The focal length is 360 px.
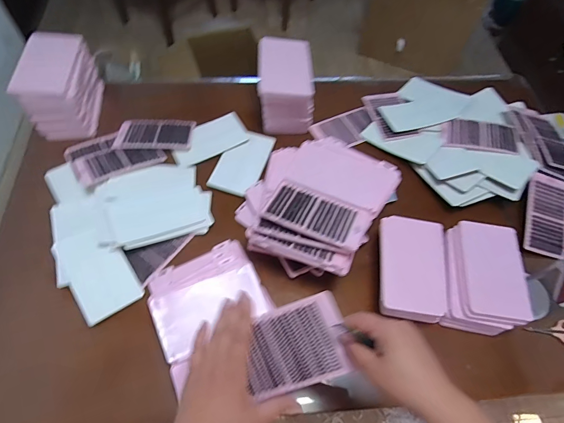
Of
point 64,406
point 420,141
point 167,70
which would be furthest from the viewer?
point 167,70

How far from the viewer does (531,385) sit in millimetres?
1498

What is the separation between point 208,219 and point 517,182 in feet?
2.200

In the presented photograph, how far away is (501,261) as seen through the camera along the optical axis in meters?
0.669

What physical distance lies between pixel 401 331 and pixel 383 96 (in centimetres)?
74.7

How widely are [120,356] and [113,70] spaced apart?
1.496 m

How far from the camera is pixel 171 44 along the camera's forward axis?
229.8 cm

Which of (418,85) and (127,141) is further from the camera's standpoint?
(418,85)

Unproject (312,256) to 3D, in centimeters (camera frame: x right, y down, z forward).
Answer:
(5.2, 7.8, 62.4)

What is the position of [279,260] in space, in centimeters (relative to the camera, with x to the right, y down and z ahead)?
(-0.5, 9.7, 71.6)

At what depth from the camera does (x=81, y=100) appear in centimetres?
81.9

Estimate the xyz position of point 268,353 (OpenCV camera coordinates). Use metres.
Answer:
(-0.018, 0.185, 0.469)

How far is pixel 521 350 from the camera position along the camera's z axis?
146.3 cm

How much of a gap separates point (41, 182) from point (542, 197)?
108.1cm

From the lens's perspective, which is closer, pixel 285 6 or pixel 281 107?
pixel 281 107

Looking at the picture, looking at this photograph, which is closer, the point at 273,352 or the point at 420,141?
the point at 273,352

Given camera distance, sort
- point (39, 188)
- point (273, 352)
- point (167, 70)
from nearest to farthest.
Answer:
point (273, 352) < point (39, 188) < point (167, 70)

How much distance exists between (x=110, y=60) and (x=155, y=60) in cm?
82.0

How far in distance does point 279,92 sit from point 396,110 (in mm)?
325

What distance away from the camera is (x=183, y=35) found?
2228mm

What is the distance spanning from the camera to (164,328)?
0.581 m

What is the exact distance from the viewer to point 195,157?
834mm

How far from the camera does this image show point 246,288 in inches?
24.86
